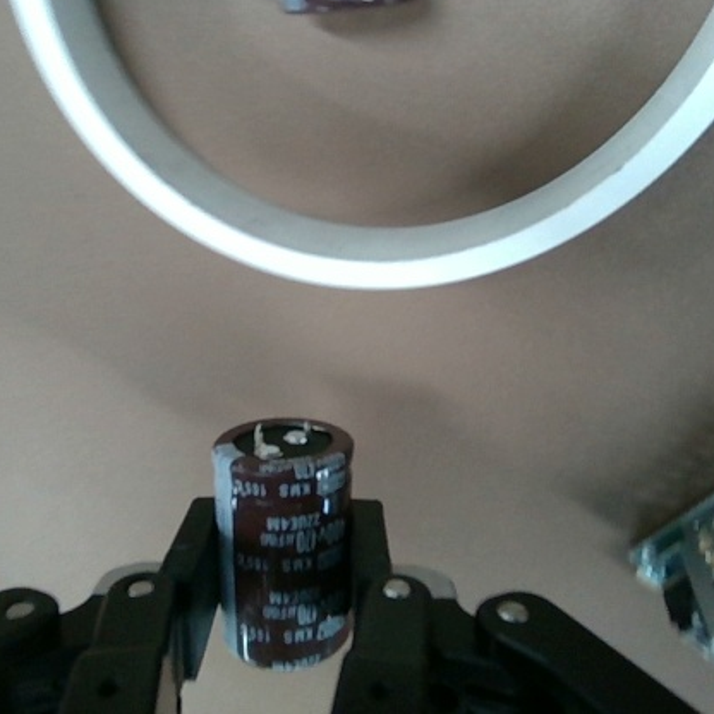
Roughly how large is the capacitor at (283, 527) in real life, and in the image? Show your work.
Physical size ≈ 5.2 cm
Edges: (283, 419), (283, 670)
Apparent size = 670 − 419 = 251 px
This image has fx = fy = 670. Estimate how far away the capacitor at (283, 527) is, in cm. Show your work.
Distance from the camera = focal length × physical size ÷ apparent size = 670 × 5.2 ÷ 251 = 13.9 cm
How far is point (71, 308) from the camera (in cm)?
20.7
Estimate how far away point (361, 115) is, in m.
0.16
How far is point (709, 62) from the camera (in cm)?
12.5
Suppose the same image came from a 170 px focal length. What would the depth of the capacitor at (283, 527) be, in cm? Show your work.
Distance from the camera = focal length × physical size ÷ apparent size = 170 × 5.2 ÷ 251 = 3.5 cm
